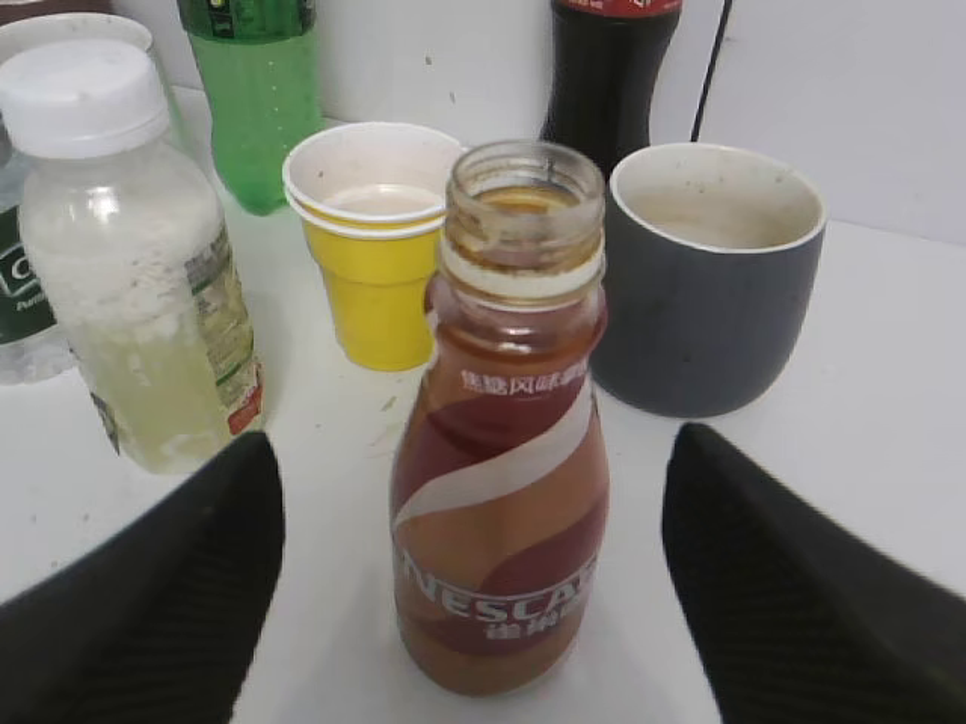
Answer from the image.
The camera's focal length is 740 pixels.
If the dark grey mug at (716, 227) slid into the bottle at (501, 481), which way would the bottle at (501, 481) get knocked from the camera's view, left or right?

Left.

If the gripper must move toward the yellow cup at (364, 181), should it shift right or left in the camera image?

Left.

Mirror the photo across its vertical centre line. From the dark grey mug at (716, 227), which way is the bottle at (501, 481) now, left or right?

Right.

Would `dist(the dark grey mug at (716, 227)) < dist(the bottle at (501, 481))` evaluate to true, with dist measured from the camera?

No.

